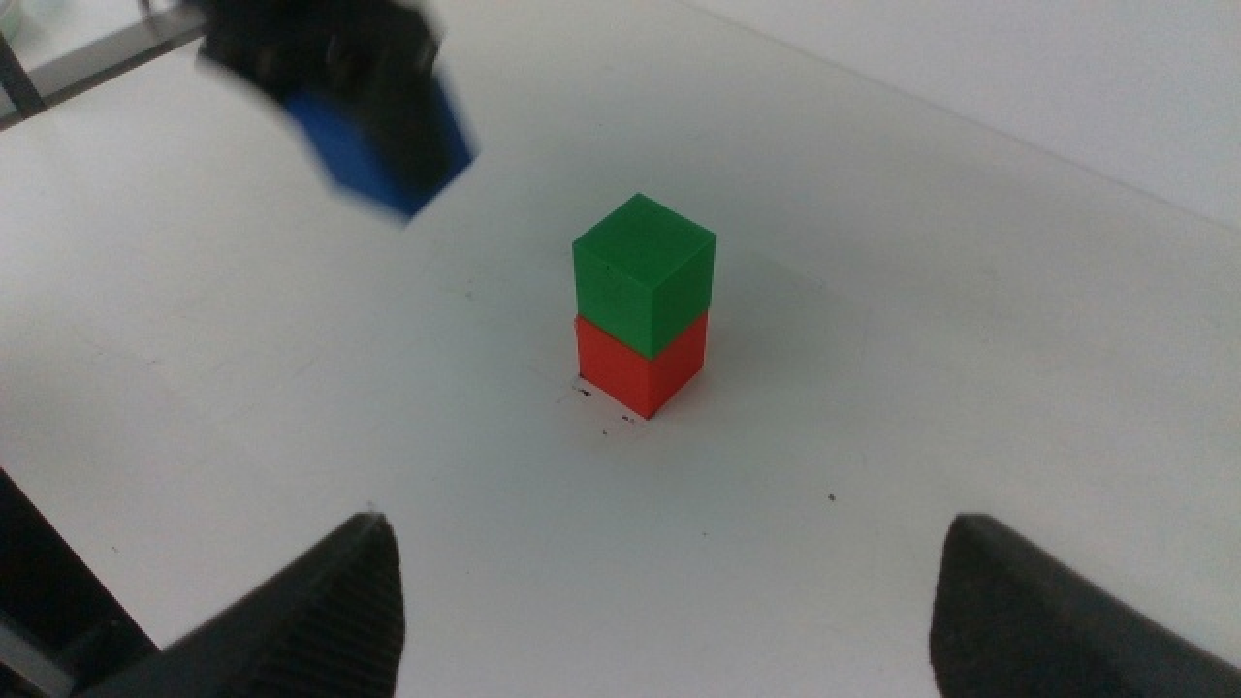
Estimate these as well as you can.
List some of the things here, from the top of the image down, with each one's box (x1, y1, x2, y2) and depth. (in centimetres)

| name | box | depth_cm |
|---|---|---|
| green cube | [574, 194, 716, 359] | 39.9 |
| red cube | [576, 312, 708, 419] | 45.1 |

